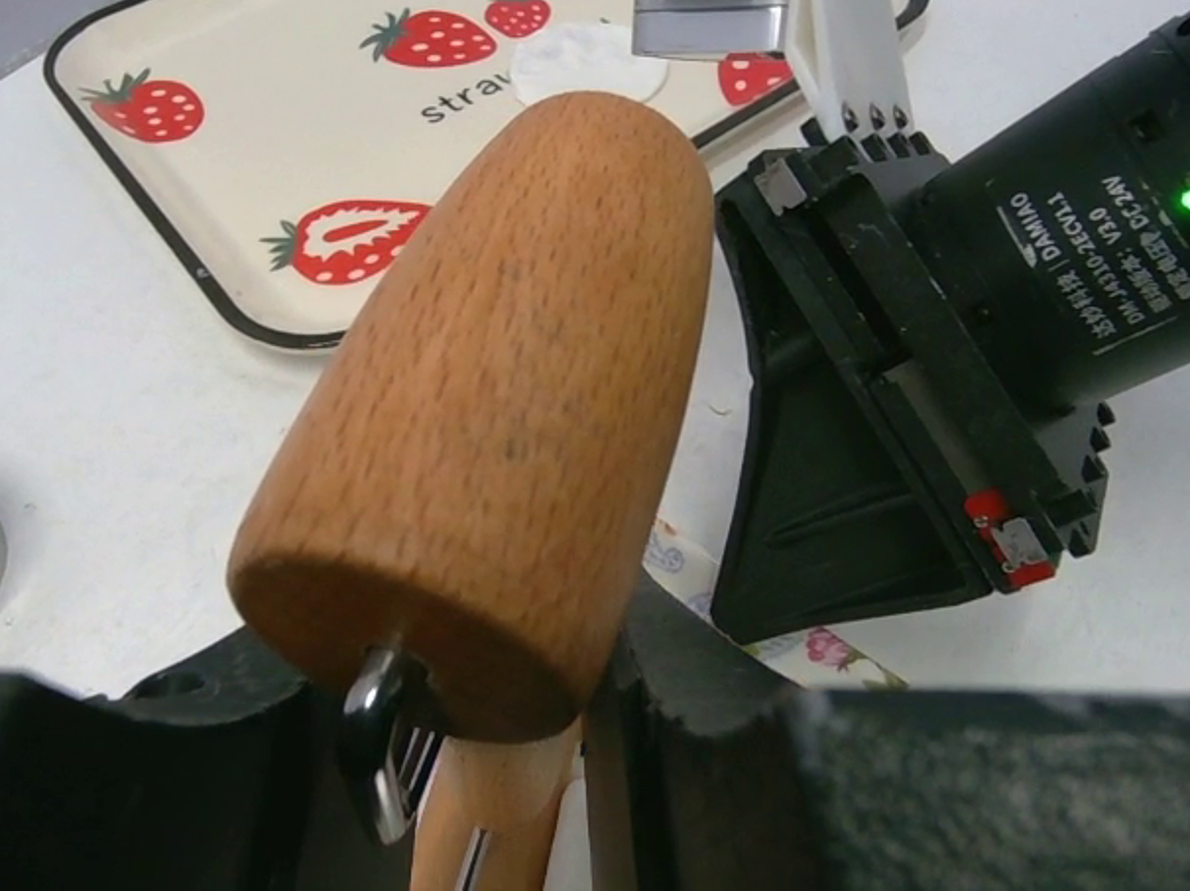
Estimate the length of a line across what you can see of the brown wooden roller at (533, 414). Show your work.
Actual size ~ 3.1 cm
Edges: (345, 341), (668, 468)
Size in the image = sqrt((668 - 345)**2 + (468 - 341)**2) = 347 px
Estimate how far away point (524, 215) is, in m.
0.080
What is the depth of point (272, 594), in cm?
6.8
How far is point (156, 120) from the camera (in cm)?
38.1
